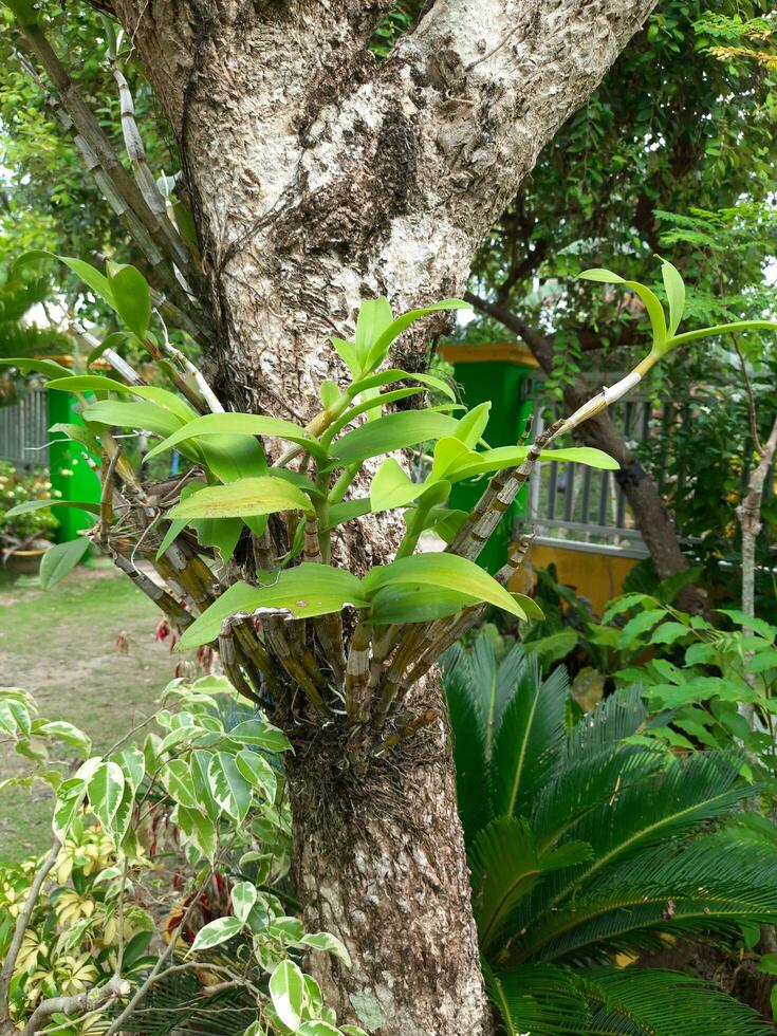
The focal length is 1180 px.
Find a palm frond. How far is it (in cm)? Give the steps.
Pixel: (643, 824)
Endpoints: (520, 917), (736, 758)
Size in pixels = √((736 - 520)² + (917 - 758)²) = 268 px
Real size ≈ 41.2 cm
Depth = focal length · real size / size in pixels = 1180 · 41.2 / 268 = 181.4 cm
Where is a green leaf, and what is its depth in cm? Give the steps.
Pixel: (281, 595)
Endpoints: (184, 631), (357, 580)
Size in pixels = √((357 - 184)² + (631 - 580)²) = 180 px
Real size ≈ 18.7 cm
Depth = focal length · real size / size in pixels = 1180 · 18.7 / 180 = 122.6 cm
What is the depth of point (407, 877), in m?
1.430
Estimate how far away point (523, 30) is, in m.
1.465
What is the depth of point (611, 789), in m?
1.849
